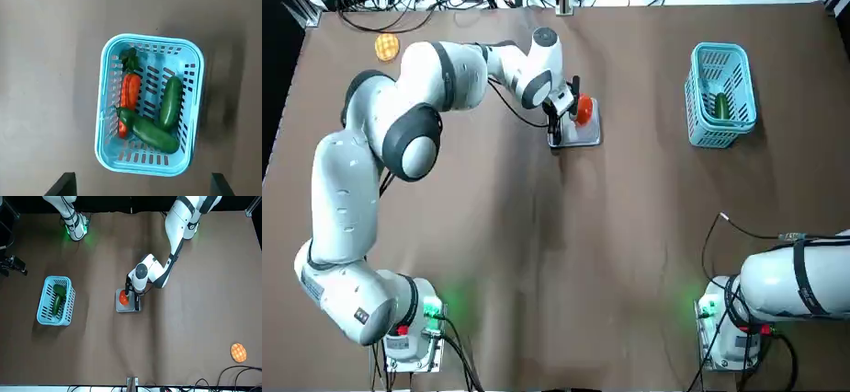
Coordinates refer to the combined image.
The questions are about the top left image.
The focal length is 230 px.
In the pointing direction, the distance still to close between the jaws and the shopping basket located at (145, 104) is 17.4 inches.
